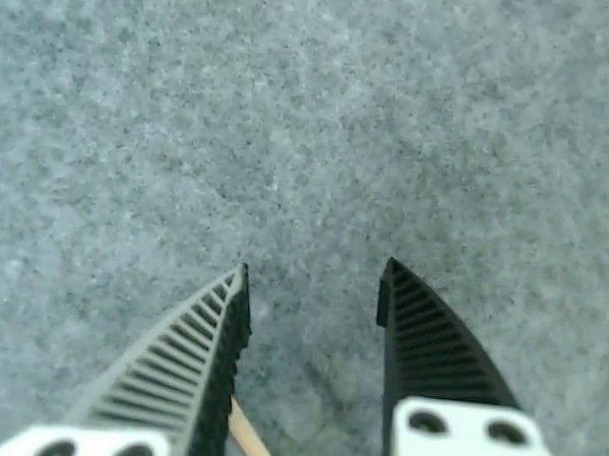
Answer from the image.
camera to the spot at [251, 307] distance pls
Close to 13.0 cm.
